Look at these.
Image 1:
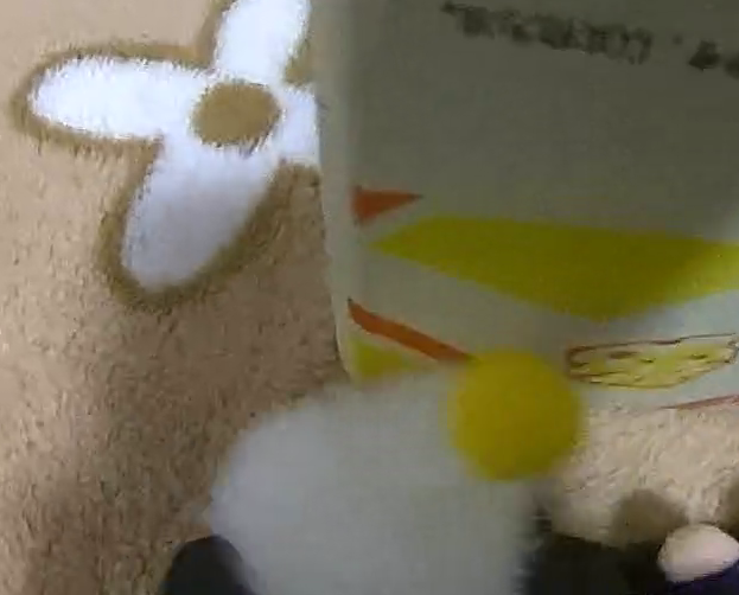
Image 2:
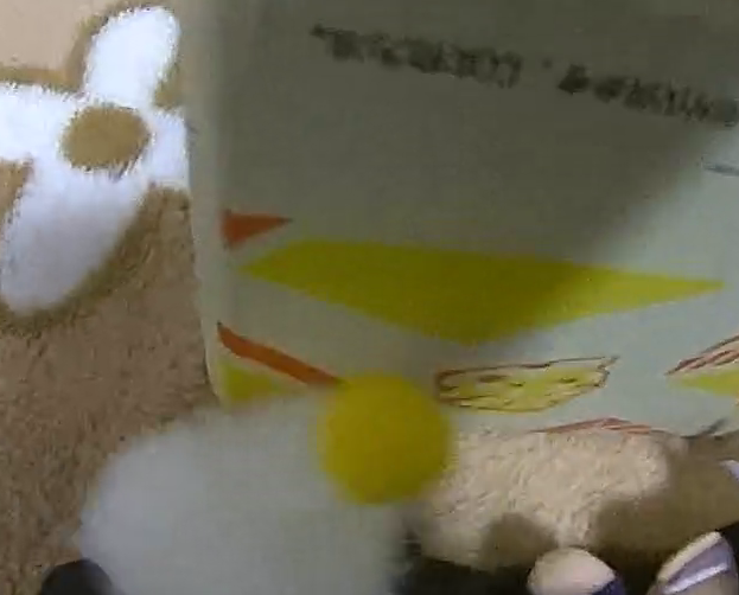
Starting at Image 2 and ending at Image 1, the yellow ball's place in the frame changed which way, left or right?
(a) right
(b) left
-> a
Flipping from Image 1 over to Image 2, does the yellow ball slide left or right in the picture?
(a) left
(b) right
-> a
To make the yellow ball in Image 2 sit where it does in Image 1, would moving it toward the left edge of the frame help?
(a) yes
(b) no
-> b
